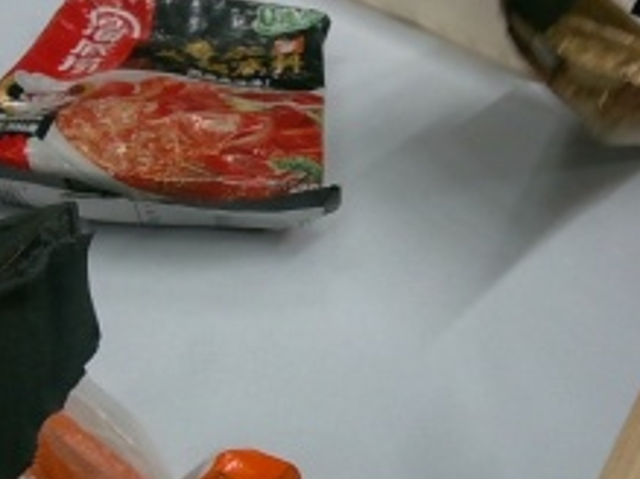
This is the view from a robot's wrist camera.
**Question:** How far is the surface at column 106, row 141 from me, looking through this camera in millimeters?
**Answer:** 230 millimeters

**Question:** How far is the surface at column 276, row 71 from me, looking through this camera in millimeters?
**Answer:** 321 millimeters

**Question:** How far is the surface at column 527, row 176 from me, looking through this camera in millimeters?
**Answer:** 319 millimeters

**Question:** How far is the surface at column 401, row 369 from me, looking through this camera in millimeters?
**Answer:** 215 millimeters

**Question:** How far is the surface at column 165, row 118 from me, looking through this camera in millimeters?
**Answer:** 244 millimeters

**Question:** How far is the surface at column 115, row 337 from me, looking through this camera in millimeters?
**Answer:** 210 millimeters

